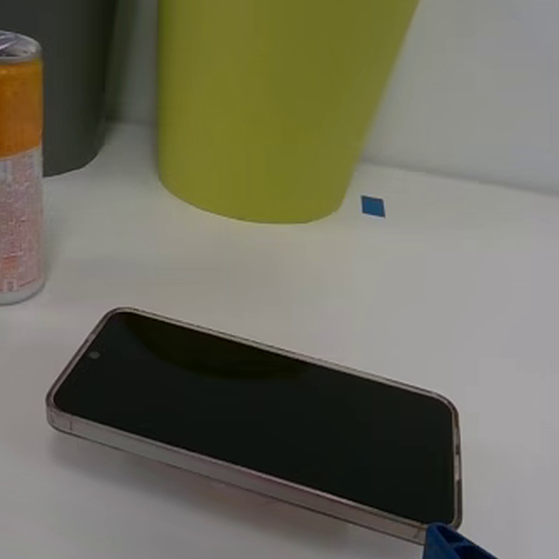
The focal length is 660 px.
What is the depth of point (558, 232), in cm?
54.8
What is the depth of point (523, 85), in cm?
56.9
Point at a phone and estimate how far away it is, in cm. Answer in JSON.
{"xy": [351, 446], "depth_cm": 25.6}
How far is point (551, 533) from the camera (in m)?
0.283
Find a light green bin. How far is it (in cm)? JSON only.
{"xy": [286, 0], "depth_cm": 39.1}
